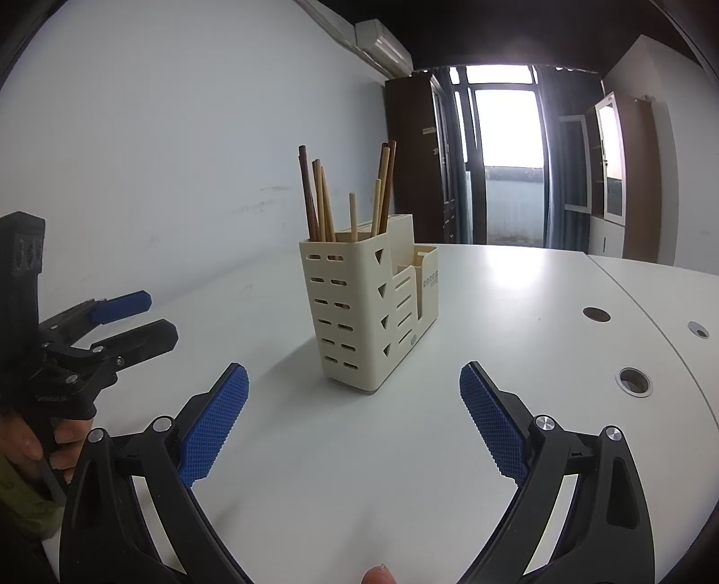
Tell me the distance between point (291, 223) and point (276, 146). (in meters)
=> 0.358 m
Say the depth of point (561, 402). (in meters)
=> 0.227 m
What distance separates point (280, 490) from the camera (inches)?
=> 7.3 in
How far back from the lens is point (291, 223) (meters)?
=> 1.193 m
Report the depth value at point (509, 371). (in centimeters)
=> 29.8 cm
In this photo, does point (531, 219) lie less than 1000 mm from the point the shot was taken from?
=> No
